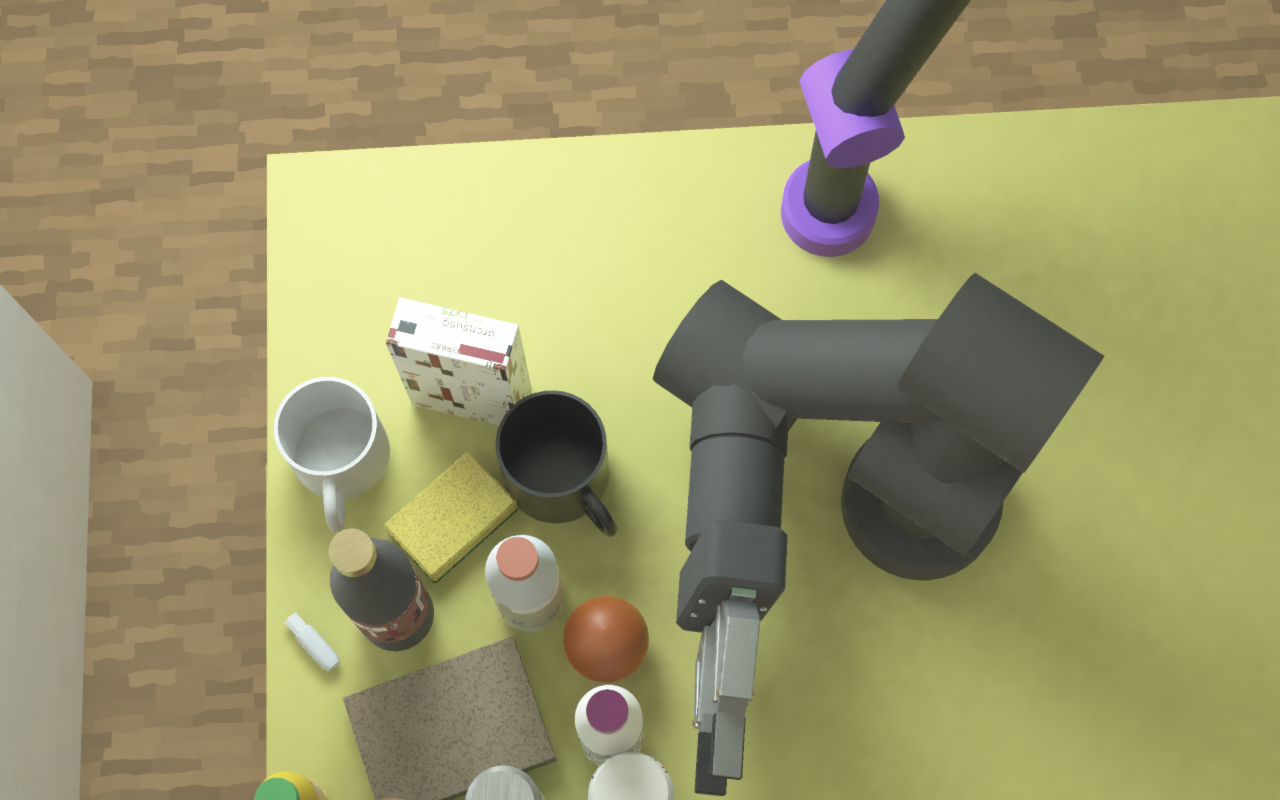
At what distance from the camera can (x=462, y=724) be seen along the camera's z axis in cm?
140.4

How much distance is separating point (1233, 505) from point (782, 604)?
0.38m

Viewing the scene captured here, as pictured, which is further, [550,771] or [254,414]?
[254,414]

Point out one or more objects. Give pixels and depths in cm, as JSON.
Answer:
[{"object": "mug", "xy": [556, 459], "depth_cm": 148.5}]

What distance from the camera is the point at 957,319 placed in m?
1.21

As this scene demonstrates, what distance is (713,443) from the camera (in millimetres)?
1354

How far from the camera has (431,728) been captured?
1403mm

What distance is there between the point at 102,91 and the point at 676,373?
1178 mm

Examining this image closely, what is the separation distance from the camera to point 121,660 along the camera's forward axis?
205.1cm

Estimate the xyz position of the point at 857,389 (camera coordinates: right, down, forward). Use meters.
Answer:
(0.154, -0.007, 1.293)

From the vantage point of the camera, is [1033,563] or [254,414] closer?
[1033,563]

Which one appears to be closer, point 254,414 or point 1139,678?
point 1139,678

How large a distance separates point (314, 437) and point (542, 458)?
0.19 m

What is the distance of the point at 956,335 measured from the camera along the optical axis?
1.21m

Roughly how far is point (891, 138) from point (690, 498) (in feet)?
1.00

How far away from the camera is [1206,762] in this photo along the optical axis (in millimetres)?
1413

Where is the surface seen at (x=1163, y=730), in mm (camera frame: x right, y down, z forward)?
(408, 258, 1421)

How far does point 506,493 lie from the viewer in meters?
1.46
